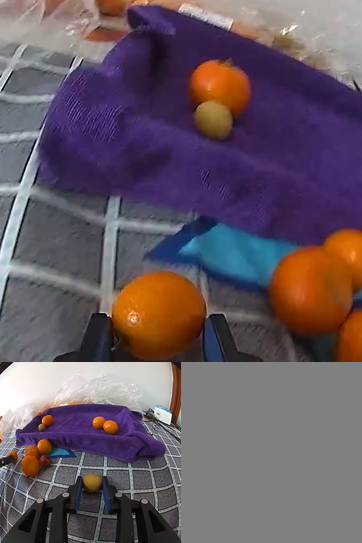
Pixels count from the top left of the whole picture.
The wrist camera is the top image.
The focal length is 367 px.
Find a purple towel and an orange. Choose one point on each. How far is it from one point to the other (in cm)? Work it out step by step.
Purple towel: pixel (282, 152), depth: about 24.1 cm
Orange: pixel (158, 316), depth: about 10.8 cm
Offset in the image plane: about 11.9 cm
Depth offset = 24.1 - 10.8 = 13.3 cm
Total distance = sqrt(offset in the image plane^2 + depth offset^2) = sqrt(11.9^2 + 13.3^2) = 17.8 cm
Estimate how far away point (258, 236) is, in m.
0.186
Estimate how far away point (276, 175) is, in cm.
16.5
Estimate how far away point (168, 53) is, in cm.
24.4
